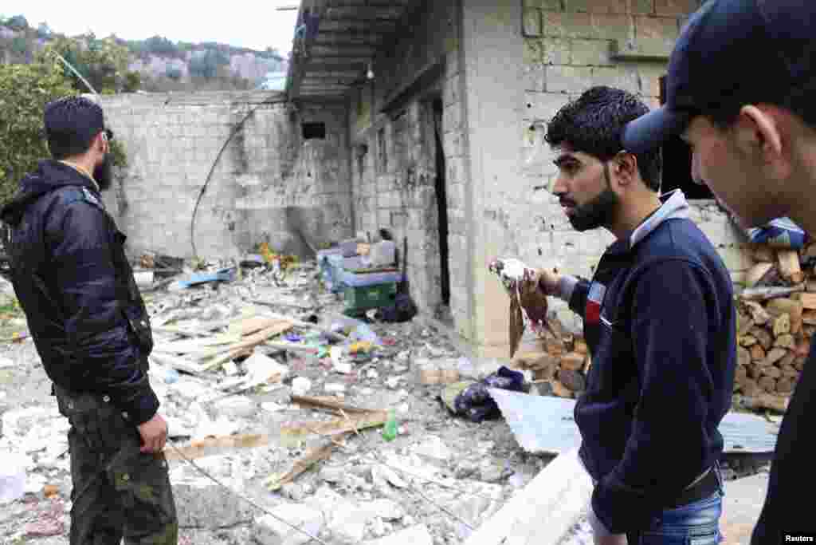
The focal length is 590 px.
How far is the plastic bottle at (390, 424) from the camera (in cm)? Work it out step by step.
Endpoints: (389, 411), (389, 441)
Physical size ≈ 22.9 cm
Size in pixels = 441 - 411 = 30 px
Depth = focal length · physical size / size in pixels = 590 · 22.9 / 30 = 450.4 cm
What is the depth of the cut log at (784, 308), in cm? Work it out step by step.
Endpoints: (767, 302), (802, 312)
Physical size ≈ 32.8 cm
Size in pixels = √((802 - 767)² + (312 - 302)²) = 36 px
Depth = focal length · physical size / size in pixels = 590 · 32.8 / 36 = 537.6 cm
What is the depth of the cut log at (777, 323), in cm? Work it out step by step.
Endpoints: (768, 325), (789, 318)
Physical size ≈ 20.4 cm
Size in pixels = √((789 - 768)² + (325 - 318)²) = 22 px
Depth = focal length · physical size / size in pixels = 590 · 20.4 / 22 = 547.1 cm
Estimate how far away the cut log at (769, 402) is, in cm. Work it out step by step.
Endpoints: (743, 400), (788, 404)
Physical size ≈ 38.3 cm
Size in pixels = √((788 - 743)² + (404 - 400)²) = 45 px
Depth = focal length · physical size / size in pixels = 590 · 38.3 / 45 = 502.2 cm
